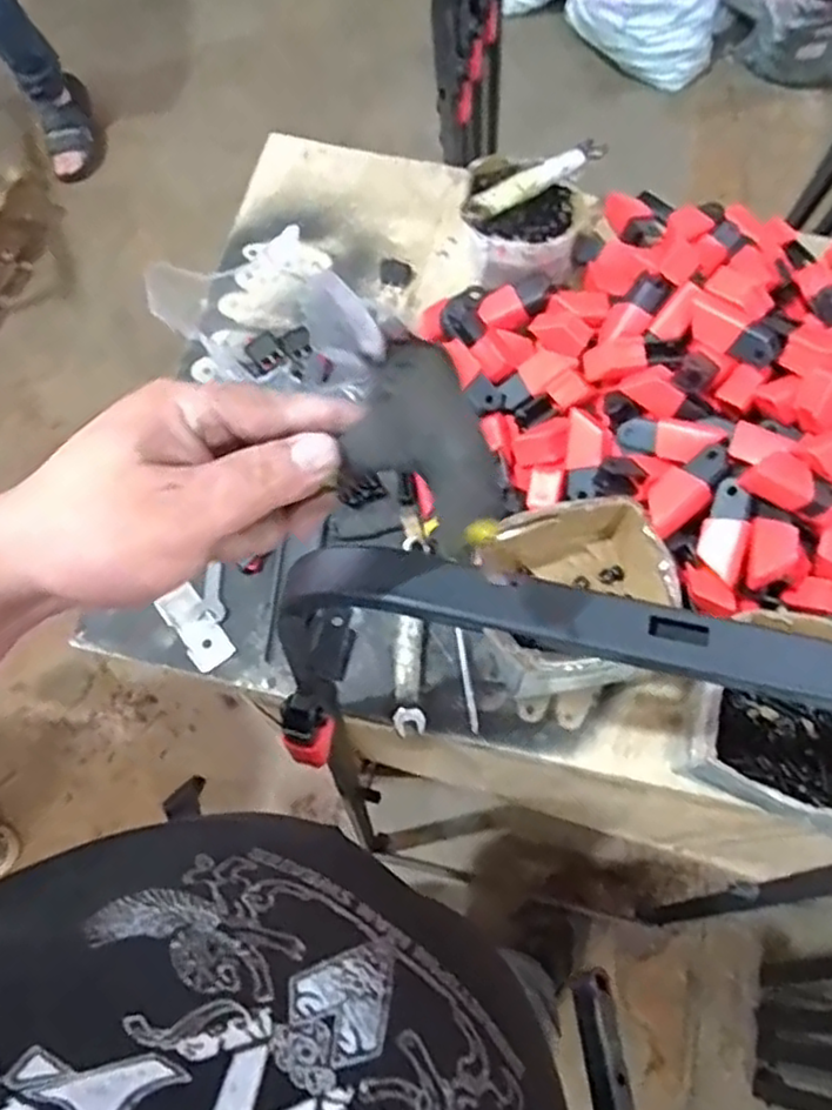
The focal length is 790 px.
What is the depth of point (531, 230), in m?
0.773
